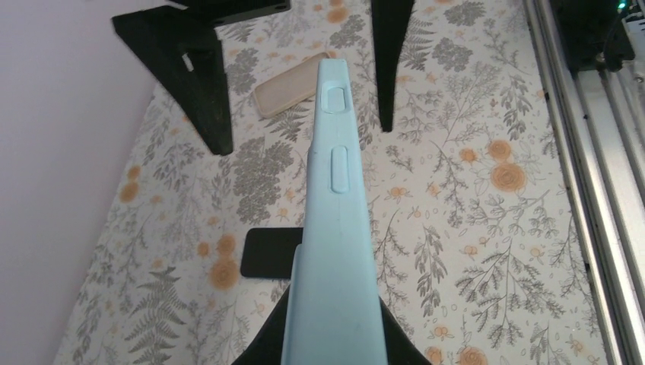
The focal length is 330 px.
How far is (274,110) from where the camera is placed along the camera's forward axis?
564 mm

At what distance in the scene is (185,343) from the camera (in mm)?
442

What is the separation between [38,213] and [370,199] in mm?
491

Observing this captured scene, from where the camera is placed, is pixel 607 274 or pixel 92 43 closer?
pixel 607 274

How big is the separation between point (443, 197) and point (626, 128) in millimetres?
229

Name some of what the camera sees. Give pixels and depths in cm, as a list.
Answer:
- phone [271, 253]: 45.2 cm

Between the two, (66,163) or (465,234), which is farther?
(66,163)

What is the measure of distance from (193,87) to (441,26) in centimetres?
50.5

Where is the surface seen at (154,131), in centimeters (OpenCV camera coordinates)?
(-33.0, -9.8, 63.9)

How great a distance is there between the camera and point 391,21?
13.5 cm

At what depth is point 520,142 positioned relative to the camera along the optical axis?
0.426 metres

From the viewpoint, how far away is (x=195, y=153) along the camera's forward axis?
582 millimetres

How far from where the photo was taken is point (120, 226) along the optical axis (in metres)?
0.561

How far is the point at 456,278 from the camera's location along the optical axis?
38.1 cm

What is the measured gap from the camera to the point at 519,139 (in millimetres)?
429

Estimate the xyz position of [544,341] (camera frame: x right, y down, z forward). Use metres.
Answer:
(0.227, 0.164, 0.334)

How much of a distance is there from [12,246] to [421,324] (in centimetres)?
55.5

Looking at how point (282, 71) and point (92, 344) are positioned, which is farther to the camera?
point (282, 71)
